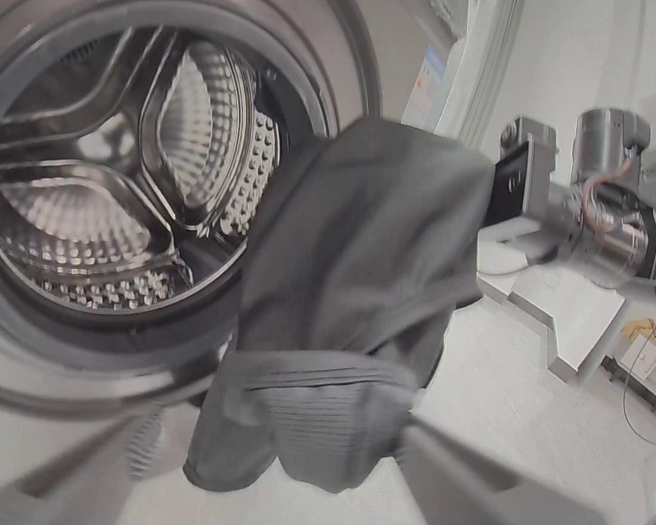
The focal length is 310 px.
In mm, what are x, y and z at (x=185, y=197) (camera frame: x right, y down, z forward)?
(-259, -121, 522)

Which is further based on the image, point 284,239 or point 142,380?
point 142,380

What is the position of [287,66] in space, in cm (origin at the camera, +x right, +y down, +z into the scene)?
(-2.5, -14.4, 20.2)

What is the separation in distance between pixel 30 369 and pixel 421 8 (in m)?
0.495

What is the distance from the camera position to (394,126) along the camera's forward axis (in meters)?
0.176

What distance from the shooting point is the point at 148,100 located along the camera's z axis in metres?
0.359

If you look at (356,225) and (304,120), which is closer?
(356,225)

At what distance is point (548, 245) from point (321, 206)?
15.2 cm

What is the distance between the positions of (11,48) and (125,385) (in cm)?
29.4

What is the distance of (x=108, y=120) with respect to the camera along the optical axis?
13.00 inches

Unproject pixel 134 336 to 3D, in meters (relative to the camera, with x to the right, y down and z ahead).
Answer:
(-0.196, 0.079, 0.275)

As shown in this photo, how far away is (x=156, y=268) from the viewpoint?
0.505 m

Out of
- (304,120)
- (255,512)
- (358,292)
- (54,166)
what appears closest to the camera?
(358,292)

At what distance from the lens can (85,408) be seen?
0.747 feet

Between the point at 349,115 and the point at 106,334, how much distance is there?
1.064ft

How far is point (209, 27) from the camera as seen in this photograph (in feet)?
0.486

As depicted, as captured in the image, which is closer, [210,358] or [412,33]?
[412,33]

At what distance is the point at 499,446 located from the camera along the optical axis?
2.728 feet

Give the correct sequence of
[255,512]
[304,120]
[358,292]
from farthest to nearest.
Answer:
1. [255,512]
2. [304,120]
3. [358,292]

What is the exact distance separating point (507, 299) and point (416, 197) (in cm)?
269.2

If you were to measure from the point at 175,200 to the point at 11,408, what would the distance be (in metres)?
0.415

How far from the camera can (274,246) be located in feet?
0.563

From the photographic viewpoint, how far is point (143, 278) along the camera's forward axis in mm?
477
